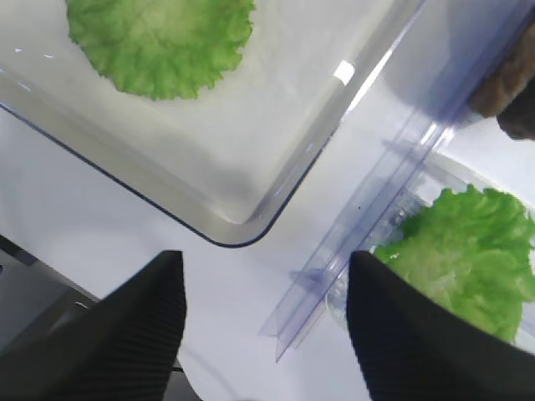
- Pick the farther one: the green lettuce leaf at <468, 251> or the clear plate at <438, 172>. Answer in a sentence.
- I'd go with the clear plate.
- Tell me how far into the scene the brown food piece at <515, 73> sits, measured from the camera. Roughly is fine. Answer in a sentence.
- It's roughly 17 cm from the lens.
